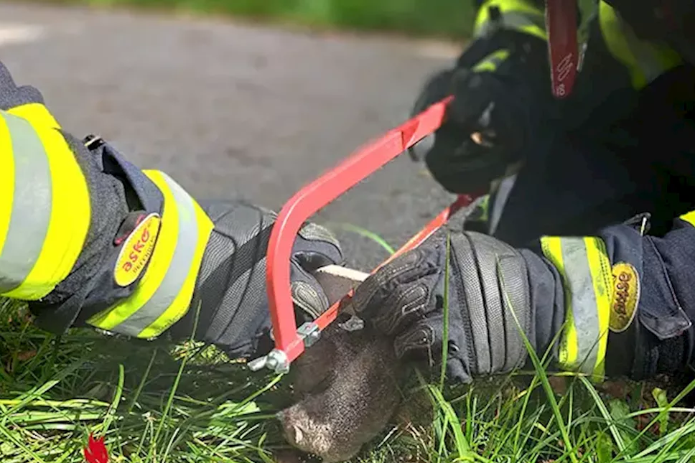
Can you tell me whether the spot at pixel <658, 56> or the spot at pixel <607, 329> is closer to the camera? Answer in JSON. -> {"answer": "spot at pixel <607, 329>"}
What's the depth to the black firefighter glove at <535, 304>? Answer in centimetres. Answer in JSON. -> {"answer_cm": 122}
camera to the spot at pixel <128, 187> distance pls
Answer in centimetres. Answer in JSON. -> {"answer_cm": 121}
